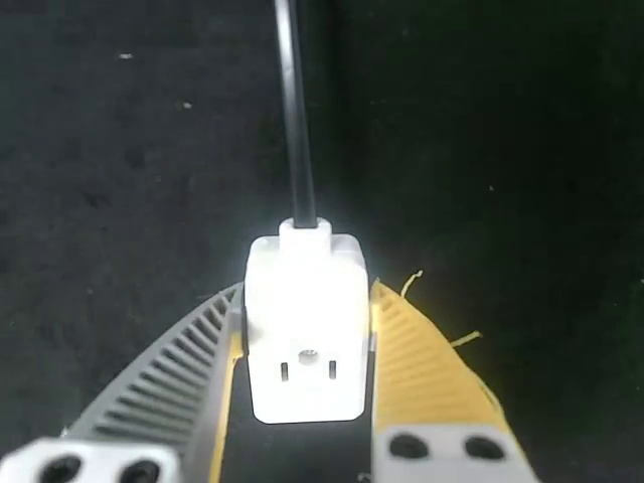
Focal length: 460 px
Say the depth of the black cloth table seen at 524,122. Answer in centimeters.
12.5 centimetres
camera to the white square plastic outlet socket seen at 307,341 distance pls
Answer in centimeters.
11.6 centimetres
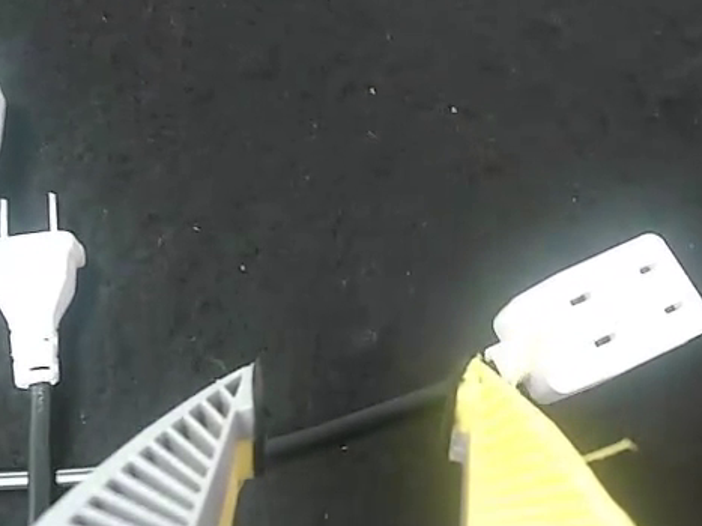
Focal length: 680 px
Say the depth of the socket seen at 608,316. Answer in centimeters.
17.8 centimetres
camera to pixel 623,223 distance pls
Answer in centimeters.
21.8 centimetres
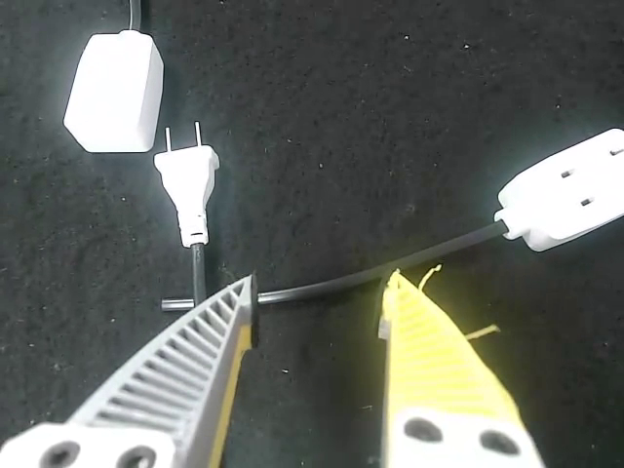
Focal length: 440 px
Say the depth of the white outlet socket seen at 112,91. Answer in centimeters.
18.8 centimetres
camera to pixel 44,249 distance pls
Answer in centimeters.
18.7 centimetres
